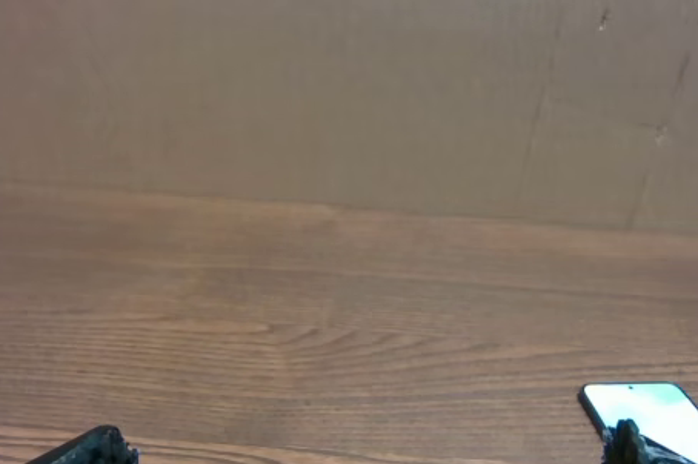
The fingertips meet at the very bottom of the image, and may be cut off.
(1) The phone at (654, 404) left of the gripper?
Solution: No
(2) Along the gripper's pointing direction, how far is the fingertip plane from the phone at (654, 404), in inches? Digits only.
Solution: 7.7
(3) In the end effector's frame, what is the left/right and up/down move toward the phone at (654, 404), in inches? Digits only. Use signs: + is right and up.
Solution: (7.5, -6.1)
